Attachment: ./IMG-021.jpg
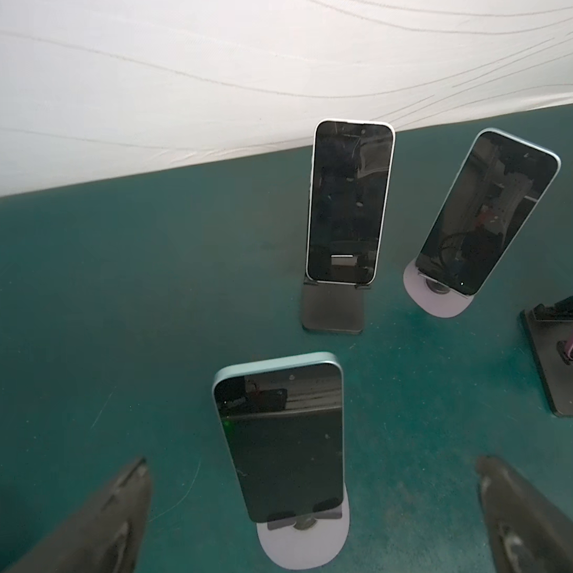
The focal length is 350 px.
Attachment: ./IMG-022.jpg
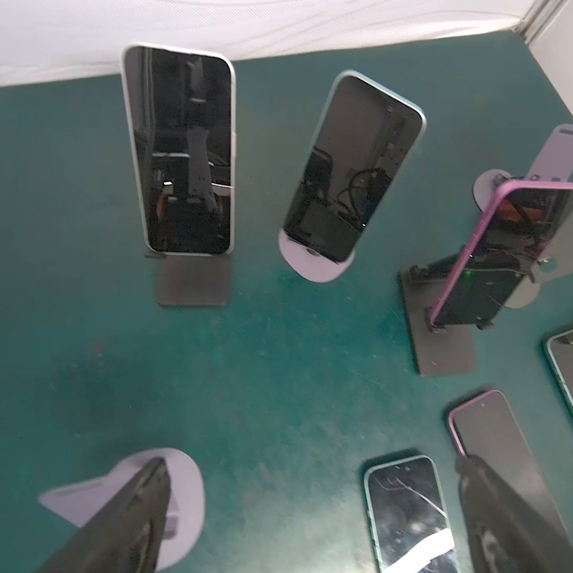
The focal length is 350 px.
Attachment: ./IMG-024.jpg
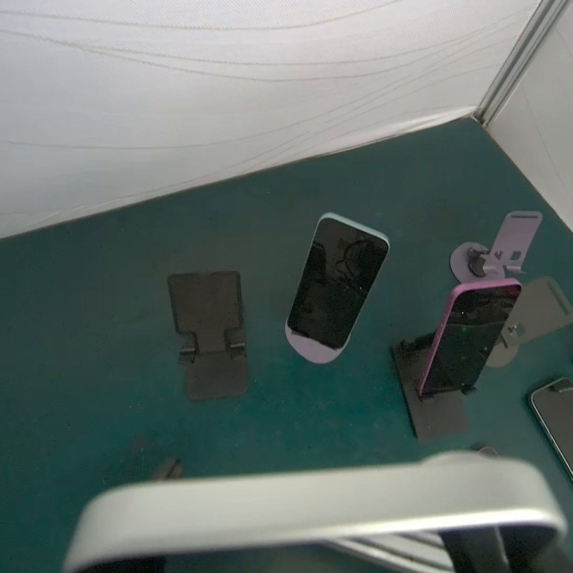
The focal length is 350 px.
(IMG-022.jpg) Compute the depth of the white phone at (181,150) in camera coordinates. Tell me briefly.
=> About 263 mm from the camera.
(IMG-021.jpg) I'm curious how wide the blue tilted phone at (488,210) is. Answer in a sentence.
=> It's about 70 mm across.
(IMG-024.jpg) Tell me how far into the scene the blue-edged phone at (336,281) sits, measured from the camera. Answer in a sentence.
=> The camera is 358 mm from the blue-edged phone at (336,281).
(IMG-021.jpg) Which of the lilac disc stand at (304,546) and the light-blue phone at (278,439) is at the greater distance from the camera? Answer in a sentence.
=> My answer is the lilac disc stand.
